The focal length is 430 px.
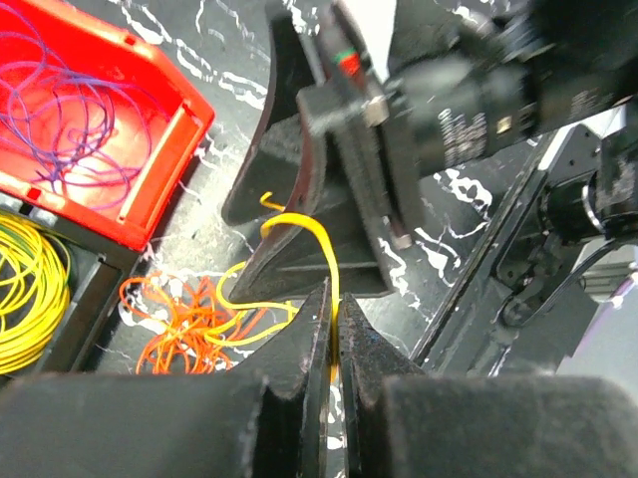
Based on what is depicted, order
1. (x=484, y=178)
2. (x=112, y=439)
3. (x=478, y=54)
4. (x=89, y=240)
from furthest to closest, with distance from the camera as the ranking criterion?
(x=484, y=178) → (x=89, y=240) → (x=478, y=54) → (x=112, y=439)

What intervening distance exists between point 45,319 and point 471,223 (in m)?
0.35

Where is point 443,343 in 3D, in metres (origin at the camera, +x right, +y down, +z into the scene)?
(0.110, 0.092, 0.375)

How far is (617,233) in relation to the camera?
318mm

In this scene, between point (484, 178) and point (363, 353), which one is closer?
point (363, 353)

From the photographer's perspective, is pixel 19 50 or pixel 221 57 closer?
pixel 19 50

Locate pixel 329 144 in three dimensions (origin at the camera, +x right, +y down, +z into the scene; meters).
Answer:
(0.004, -0.030, 0.138)

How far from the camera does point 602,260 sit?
41.7 centimetres

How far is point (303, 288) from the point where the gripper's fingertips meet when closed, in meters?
0.06

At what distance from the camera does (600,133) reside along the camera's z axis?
0.43 meters

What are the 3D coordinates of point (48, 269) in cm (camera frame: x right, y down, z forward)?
(-18.7, 2.1, 30.4)

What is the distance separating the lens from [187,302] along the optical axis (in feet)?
1.10

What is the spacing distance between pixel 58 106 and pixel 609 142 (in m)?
0.42

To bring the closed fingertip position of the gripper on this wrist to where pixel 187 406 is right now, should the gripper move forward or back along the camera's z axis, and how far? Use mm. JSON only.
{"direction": "back", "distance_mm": 117}

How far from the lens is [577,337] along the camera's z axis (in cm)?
40.1

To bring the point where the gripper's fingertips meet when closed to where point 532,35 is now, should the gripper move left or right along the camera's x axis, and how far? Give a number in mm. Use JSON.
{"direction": "right", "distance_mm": 73}

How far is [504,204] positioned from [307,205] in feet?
1.01

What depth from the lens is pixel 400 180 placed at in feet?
0.54

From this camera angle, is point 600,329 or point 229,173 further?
point 600,329

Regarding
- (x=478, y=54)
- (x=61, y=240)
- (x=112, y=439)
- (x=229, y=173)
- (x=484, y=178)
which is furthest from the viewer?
(x=484, y=178)

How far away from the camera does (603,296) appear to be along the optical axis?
41.4cm

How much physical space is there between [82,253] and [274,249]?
205 mm

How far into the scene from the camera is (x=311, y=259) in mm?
194

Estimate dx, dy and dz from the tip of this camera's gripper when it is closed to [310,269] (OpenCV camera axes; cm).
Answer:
(-0.9, -0.5, 4.6)

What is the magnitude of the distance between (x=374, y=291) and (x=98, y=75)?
0.27 meters

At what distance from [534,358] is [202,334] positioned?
0.30m

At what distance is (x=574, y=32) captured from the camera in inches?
5.44
